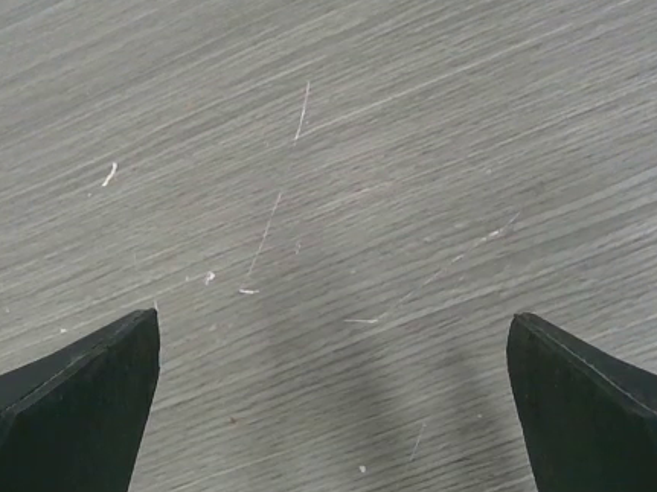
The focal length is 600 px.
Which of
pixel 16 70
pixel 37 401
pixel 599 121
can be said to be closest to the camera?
pixel 37 401

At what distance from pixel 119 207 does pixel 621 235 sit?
205mm

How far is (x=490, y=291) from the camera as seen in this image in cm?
21.9

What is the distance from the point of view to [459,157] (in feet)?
0.776

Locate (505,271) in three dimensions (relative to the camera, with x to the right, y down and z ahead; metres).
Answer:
(0.065, 0.010, 0.220)

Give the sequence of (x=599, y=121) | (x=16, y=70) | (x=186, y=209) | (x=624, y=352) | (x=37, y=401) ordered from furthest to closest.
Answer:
(x=16, y=70) → (x=186, y=209) → (x=599, y=121) → (x=624, y=352) → (x=37, y=401)

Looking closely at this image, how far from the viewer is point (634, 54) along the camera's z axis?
23.2cm

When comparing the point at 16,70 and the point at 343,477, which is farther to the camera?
the point at 16,70

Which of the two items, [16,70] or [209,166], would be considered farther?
[16,70]

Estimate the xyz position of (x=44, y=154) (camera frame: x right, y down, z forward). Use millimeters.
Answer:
(-133, -43, 283)

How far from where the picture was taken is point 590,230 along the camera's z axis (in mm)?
217

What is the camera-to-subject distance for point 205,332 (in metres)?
0.239

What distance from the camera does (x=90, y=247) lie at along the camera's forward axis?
0.862 ft

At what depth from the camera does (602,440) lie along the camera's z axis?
0.311 feet

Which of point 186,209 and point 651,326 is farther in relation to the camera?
point 186,209

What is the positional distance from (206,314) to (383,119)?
108 millimetres

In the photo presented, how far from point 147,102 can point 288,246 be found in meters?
0.102

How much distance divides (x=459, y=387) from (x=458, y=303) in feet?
0.099

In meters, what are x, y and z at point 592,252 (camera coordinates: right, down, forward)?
(0.096, 0.002, 0.215)

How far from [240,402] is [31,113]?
0.178 m

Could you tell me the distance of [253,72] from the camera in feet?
0.886

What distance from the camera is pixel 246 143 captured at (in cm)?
26.0

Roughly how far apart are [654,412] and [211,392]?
0.584ft
